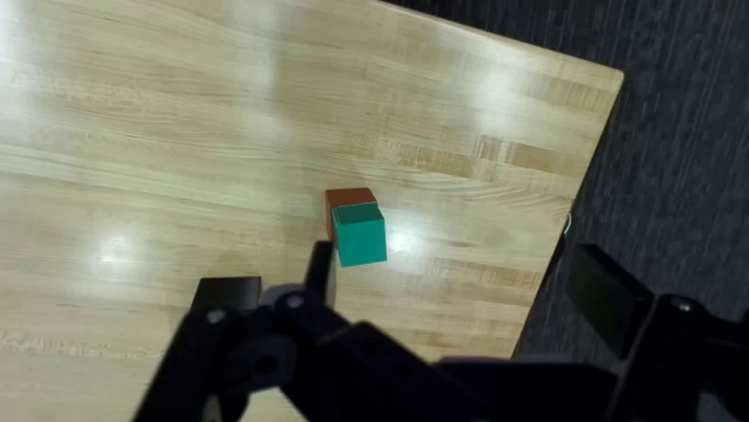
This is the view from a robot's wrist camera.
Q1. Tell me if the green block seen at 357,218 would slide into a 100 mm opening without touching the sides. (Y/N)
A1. Y

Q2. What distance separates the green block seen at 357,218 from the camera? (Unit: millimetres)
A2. 404 mm

